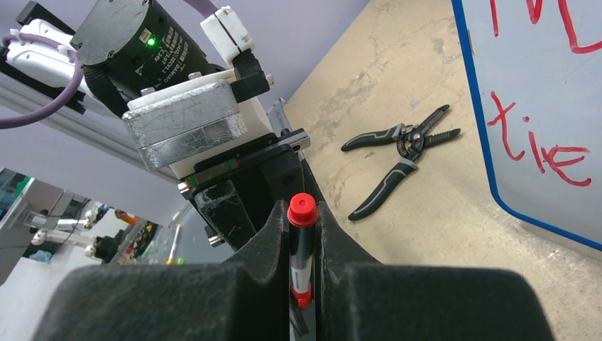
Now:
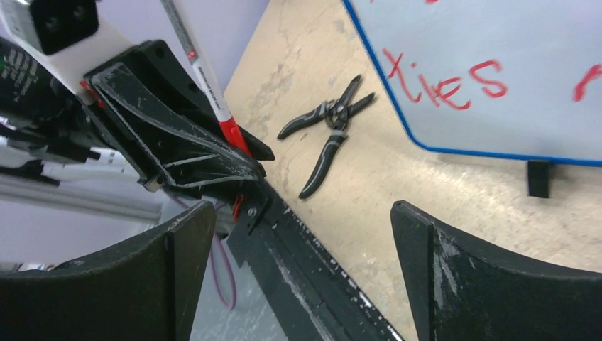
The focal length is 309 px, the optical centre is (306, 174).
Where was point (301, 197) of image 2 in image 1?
[351, 217]
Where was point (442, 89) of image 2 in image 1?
[556, 155]
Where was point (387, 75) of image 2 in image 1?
[488, 121]
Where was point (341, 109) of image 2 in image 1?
[417, 136]
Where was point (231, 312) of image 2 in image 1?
hidden
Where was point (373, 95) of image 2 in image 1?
[458, 131]
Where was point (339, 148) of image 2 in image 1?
[405, 178]
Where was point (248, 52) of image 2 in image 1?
[333, 52]
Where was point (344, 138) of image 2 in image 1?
[413, 169]
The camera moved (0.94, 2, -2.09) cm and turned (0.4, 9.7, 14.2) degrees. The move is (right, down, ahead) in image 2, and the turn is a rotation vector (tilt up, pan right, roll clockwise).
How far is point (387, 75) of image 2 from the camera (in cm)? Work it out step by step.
Match in image 1: (488, 121)
Lens distortion: small
Without the rotation = (488, 121) rotated by (-0.4, -9.7, -14.2) degrees = (407, 93)
Parallax in x = 407 - 387 = 20 px
Pixels from centre = 407 - 306 = 101 px
Depth = (focal length * move right - pixels from centre * move ahead) / parallax = (309 * 0.94 - 101 * (-2.09)) / 20 = (290.46 - (-211.09)) / 20 = 501.55 / 20 = 25.1 cm
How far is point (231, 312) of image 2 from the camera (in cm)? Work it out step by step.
Match in image 1: hidden, so can't triangulate
Depth by eye ~ 45.6 cm
